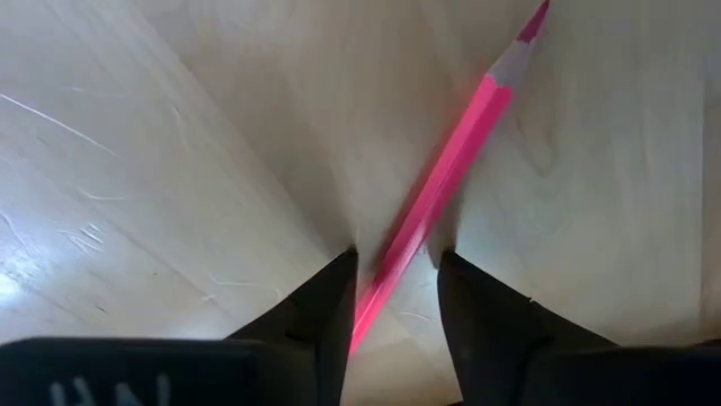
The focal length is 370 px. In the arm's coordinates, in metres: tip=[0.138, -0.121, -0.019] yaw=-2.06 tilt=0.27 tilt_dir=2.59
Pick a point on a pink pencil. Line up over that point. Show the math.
Pink pencil: at (451, 169)
Spot straight below the gripper: (397, 269)
Error right in the image: about 0.012 m
Error up in the image: about 0.036 m
Image right, in the arm's axes = (cos(yaw), sin(yaw)) = (cos(-2.06), sin(-2.06)) = (-0.470, -0.883)
Image up, in the arm's axes = (-sin(yaw), cos(yaw)) = (0.883, -0.470)
Move = error right * image right + error up * image up = 0.012 * (-0.470, -0.883) + 0.036 * (0.883, -0.470) = (0.026, -0.028) m
Goal = tip + move = (0.138, -0.121) + (0.026, -0.028) = (0.164, -0.149) m
Length of the move = sqrt(0.026^2 + (-0.028)^2) = 0.038 m
Lined up already (within 0.02 m)? 0.038 >= 0.02, so no
